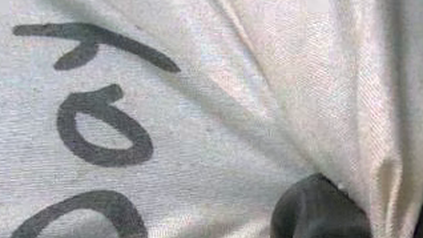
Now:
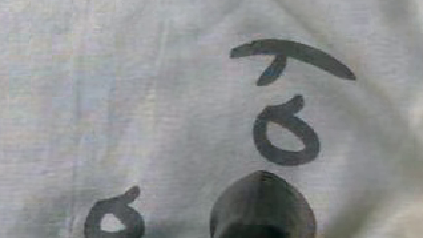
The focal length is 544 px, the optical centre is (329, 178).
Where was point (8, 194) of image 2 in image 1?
out of view
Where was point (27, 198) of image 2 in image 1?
out of view
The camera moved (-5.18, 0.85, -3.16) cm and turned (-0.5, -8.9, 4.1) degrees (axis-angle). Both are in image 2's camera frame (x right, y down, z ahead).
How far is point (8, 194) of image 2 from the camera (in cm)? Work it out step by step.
In image 1: out of view, so can't triangulate
Depth ≈ 12.3 cm
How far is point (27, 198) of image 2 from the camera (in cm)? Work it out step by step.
In image 1: out of view, so can't triangulate
Depth ≈ 12.3 cm
